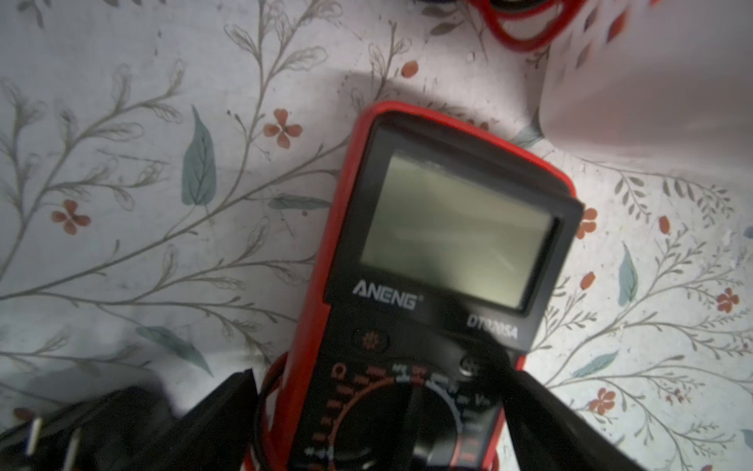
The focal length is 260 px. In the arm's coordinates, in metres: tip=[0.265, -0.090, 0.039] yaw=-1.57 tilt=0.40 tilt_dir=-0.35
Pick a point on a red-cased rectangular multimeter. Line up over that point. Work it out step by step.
Red-cased rectangular multimeter: at (453, 221)
Going straight down, the gripper lands at: (376, 384)
Error right in the image ≈ 0.025 m
Error up in the image ≈ 0.055 m
Image right, in the arm's axes = (cos(yaw), sin(yaw)) = (cos(-1.57), sin(-1.57)) = (0.001, -1.000)
Image up, in the arm's axes = (-sin(yaw), cos(yaw)) = (1.000, 0.001)
Move = error right * image right + error up * image up = 0.025 * (0.001, -1.000) + 0.055 * (1.000, 0.001) = (0.055, -0.025) m
Goal = tip + move = (0.265, -0.090) + (0.055, -0.025) = (0.320, -0.115) m
Distance to move = sqrt(0.055^2 + (-0.025)^2) = 0.060 m
Lined up already (within 0.02 m)? 0.060 >= 0.02, so no
